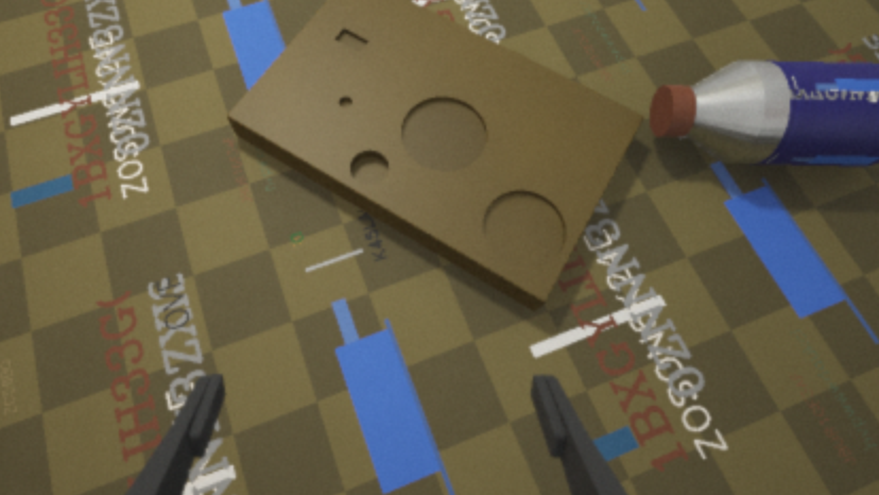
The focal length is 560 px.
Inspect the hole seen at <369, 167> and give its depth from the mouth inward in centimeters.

0.9

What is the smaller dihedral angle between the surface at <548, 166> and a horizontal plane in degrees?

0

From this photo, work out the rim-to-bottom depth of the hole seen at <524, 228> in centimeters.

0.4

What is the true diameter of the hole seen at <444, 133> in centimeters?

5.1

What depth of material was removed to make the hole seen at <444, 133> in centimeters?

0.4

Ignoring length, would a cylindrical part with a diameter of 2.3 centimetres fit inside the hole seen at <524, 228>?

Yes.

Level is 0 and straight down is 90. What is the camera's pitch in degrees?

70

